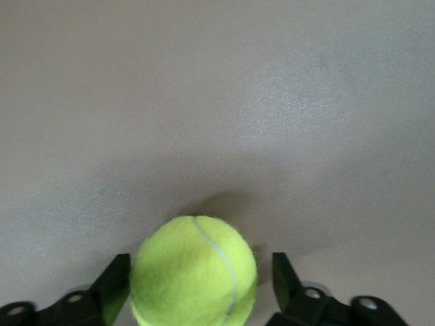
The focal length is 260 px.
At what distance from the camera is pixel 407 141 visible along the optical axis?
171mm

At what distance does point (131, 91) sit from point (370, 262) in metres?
0.198

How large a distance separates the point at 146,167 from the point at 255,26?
0.118m

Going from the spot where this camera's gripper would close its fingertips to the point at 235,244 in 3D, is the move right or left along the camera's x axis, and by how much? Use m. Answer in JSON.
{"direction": "right", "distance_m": 0.019}

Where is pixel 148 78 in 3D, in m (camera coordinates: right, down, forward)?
(-0.047, -0.058, 0.176)

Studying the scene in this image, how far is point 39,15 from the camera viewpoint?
177 millimetres

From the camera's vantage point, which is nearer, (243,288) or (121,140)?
(243,288)

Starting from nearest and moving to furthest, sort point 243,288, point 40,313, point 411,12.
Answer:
point 40,313, point 243,288, point 411,12

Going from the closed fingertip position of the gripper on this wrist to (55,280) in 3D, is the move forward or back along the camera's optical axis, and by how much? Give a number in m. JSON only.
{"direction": "forward", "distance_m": 0.021}

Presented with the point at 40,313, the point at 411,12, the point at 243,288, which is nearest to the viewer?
the point at 40,313

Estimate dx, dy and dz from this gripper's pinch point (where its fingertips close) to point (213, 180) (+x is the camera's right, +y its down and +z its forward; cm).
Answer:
(0.7, -4.8, 1.3)

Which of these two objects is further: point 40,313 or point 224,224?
point 224,224

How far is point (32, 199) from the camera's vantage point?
18.3 centimetres

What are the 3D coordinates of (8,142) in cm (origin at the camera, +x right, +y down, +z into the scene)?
(-14.7, -1.5, 18.2)

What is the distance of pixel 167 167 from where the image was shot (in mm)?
178

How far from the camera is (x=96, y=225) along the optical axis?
18.1 centimetres

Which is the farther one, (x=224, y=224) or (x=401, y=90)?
(x=401, y=90)

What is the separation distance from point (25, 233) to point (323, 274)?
0.209 m

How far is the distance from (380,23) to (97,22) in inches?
7.35

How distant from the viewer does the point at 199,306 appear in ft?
0.383

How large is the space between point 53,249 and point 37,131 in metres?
0.083

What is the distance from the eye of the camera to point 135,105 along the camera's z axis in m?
0.177

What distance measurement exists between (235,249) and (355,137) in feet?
0.361

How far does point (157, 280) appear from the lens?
4.77 inches

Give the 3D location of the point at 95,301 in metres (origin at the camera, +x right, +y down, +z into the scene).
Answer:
(-0.053, 0.059, 0.112)

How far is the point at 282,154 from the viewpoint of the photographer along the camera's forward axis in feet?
0.573

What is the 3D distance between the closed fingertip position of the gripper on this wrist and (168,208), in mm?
41
